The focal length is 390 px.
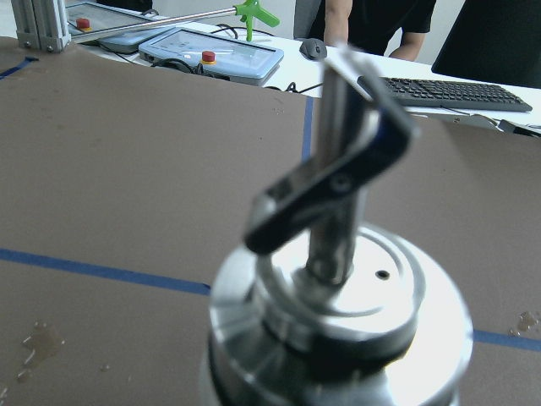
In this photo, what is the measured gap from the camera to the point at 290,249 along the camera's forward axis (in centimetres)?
15.1

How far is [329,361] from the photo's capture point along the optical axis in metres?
0.13

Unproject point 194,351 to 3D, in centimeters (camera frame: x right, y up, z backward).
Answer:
(-4.8, -9.4, -24.6)

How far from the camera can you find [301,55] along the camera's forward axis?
109.8 cm

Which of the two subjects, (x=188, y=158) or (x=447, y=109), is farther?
(x=447, y=109)

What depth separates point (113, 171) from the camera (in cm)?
38.1

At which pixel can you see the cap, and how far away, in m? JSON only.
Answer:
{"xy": [338, 331], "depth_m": 0.126}

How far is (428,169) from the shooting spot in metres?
0.48

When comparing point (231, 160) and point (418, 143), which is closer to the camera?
point (231, 160)

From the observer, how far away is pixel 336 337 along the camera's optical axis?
126mm

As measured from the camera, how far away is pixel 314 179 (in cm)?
12.0

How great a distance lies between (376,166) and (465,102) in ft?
3.21

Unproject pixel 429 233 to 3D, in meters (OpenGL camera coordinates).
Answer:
(0.154, -0.030, -0.380)

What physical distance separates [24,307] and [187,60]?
0.70 metres

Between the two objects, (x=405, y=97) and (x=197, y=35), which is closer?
(x=405, y=97)

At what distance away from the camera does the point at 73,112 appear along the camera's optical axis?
1.502 feet

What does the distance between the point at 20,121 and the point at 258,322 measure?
1.353 feet

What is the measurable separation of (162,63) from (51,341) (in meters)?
0.75
